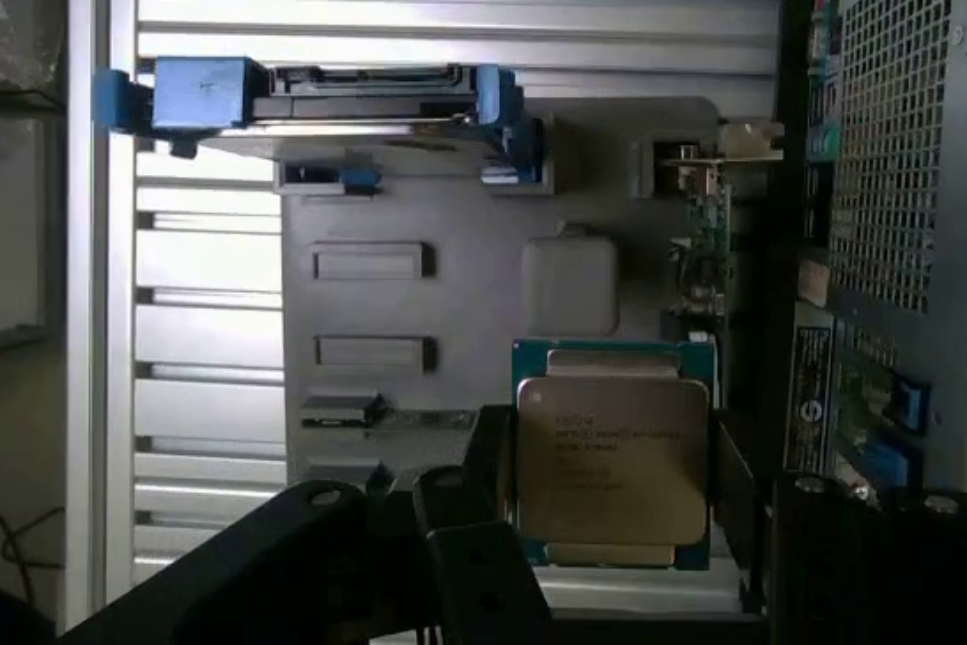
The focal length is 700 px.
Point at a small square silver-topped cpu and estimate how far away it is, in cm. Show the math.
Pixel: (611, 449)
Endpoints: (612, 378), (612, 544)
Size in the image = 544 − 378 = 166 px
True size ≈ 3.3 cm
Depth = focal length × true size ÷ size in the image = 700 × 3.3 ÷ 166 = 13.9 cm
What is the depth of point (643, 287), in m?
0.338
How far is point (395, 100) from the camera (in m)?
0.194
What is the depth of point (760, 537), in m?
0.108
